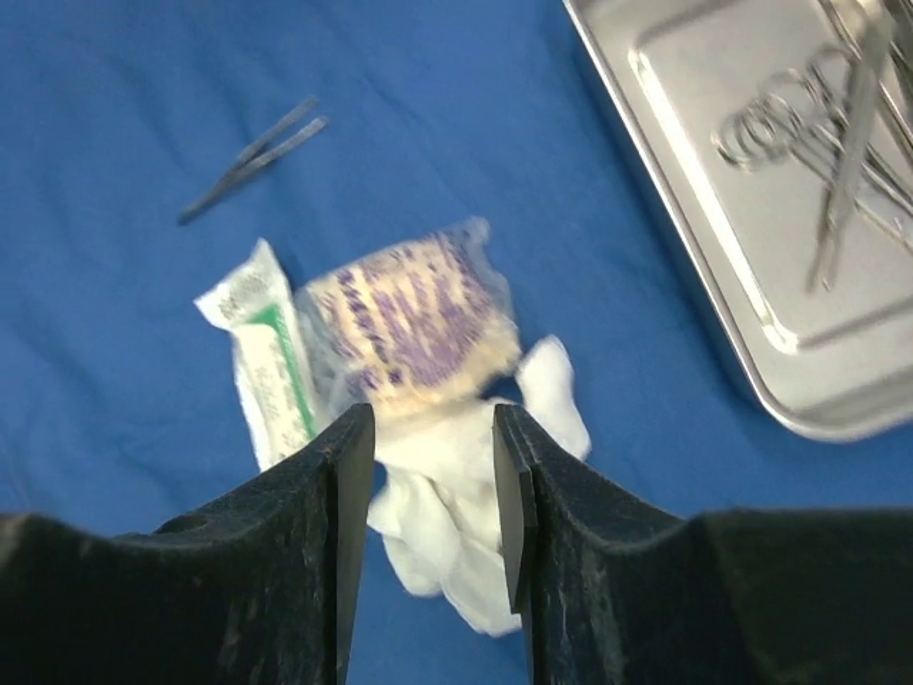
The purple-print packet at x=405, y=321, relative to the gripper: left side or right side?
left
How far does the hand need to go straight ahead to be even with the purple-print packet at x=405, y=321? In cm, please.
8.1
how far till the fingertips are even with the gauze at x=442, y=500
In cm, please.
1.7
